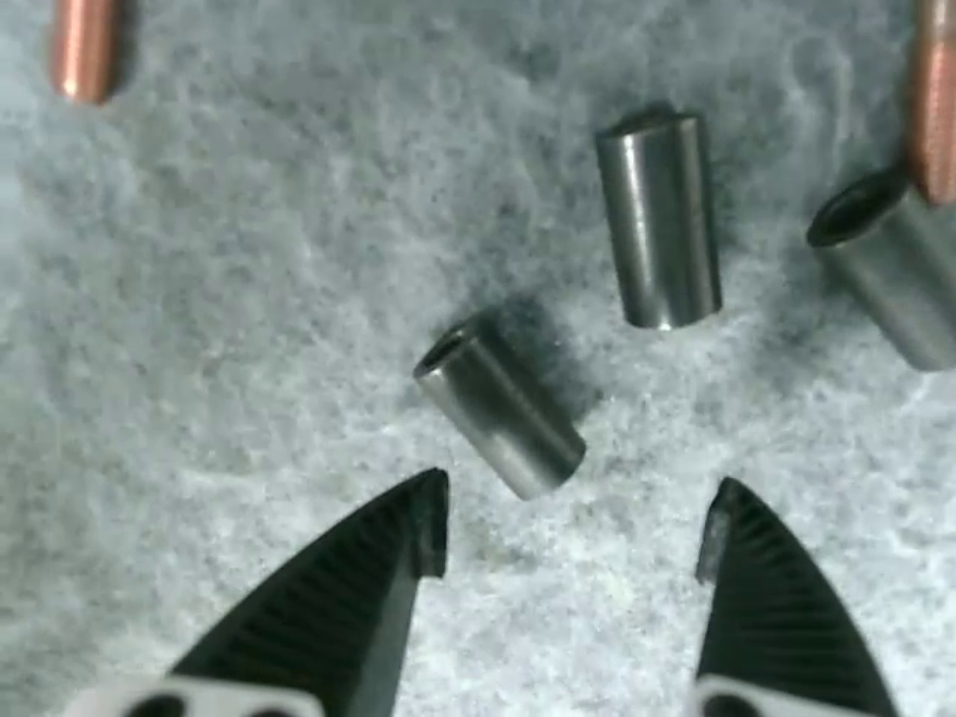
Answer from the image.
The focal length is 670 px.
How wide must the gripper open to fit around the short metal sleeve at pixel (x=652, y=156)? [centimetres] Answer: 1.7 centimetres
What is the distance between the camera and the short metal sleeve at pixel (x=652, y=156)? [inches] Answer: 4.3 inches
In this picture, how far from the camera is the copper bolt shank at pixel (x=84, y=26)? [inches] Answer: 4.2 inches
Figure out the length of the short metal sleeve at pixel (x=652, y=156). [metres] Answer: 0.036 metres
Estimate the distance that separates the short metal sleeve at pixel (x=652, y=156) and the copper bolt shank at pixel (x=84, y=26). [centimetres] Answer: 9.2 centimetres
